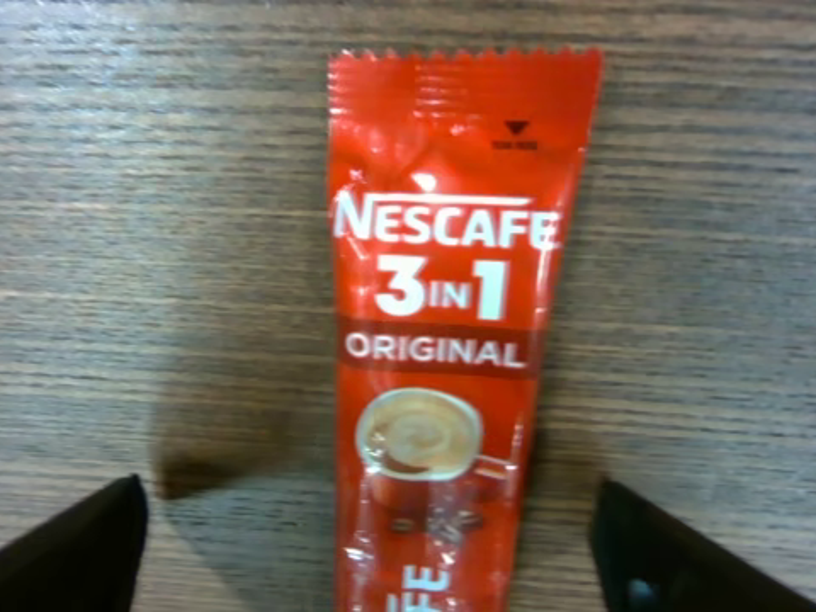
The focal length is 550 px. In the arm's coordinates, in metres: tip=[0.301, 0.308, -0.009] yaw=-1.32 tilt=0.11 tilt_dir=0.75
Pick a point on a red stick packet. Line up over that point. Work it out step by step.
Red stick packet: pixel (459, 130)
Going straight down, the gripper lands at: (367, 506)
Offset right in the picture ≈ 0.012 m
Offset up in the picture ≈ 0.062 m
Picture right, in the arm's axes = (cos(yaw), sin(yaw)) = (cos(-1.32), sin(-1.32)) = (0.248, -0.969)
Picture up, in the arm's axes = (-sin(yaw), cos(yaw)) = (0.969, 0.248)
Move = offset right * picture right + offset up * picture up = 0.012 * (0.248, -0.969) + 0.062 * (0.969, 0.248) = (0.063, 0.004) m
New position = tip + move = (0.301, 0.308) + (0.063, 0.004) = (0.364, 0.312) m
Length of the move = sqrt(0.063^2 + 0.004^2) = 0.063 m
Lined up already (within 0.02 m)? 0.063 >= 0.02, so no
